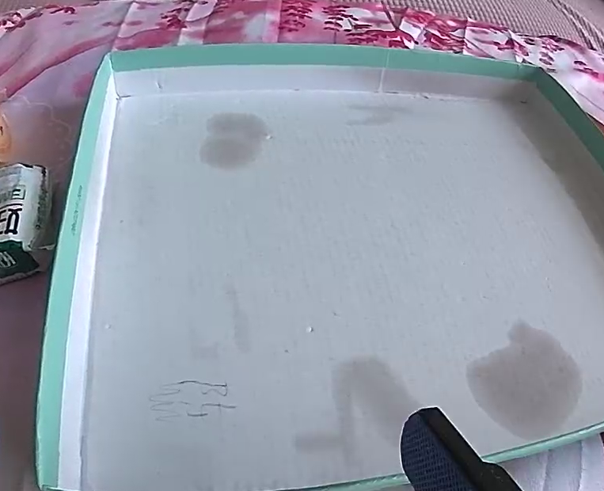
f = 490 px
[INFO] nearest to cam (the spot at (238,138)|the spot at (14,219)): the spot at (14,219)
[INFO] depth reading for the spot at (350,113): 27.5 centimeters
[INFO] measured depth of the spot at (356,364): 17.4 centimeters
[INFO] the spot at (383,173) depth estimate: 24.4 centimeters
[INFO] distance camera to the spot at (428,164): 25.4 centimeters
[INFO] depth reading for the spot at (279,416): 15.8 centimeters
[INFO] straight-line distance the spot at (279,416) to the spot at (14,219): 12.8 centimeters
